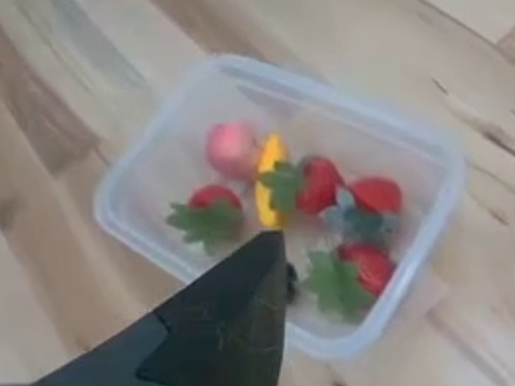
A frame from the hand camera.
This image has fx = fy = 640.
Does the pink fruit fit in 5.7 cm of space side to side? yep
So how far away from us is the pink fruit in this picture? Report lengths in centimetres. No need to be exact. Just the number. 37
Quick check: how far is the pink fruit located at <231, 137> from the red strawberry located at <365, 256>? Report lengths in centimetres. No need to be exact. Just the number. 11
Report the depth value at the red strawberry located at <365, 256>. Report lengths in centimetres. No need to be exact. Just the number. 31
